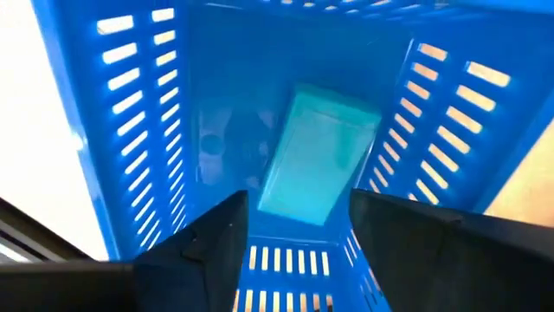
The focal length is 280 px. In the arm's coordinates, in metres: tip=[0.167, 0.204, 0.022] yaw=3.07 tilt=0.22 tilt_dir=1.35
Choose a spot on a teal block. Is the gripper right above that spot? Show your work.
Teal block: pixel (316, 156)
Where the gripper would land: (301, 176)
Offset right in the picture ≈ 0.005 m
Offset up in the picture ≈ 0.010 m
Picture right, in the arm's axes = (cos(yaw), sin(yaw)) = (cos(3.07), sin(3.07)) = (-0.997, 0.072)
Picture up, in the arm's axes = (-sin(yaw), cos(yaw)) = (-0.072, -0.997)
Move = offset right × picture right + offset up × picture up = 0.005 × (-0.997, 0.072) + 0.010 × (-0.072, -0.997) = (-0.006, -0.010) m
Target = tip + move = (0.167, 0.204) + (-0.006, -0.010) = (0.161, 0.194) m
Length of the move = √((-0.006)² + (-0.010)²) = 0.012 m
Lined up (within 0.02 m)? 0.012 < 0.02, so yes
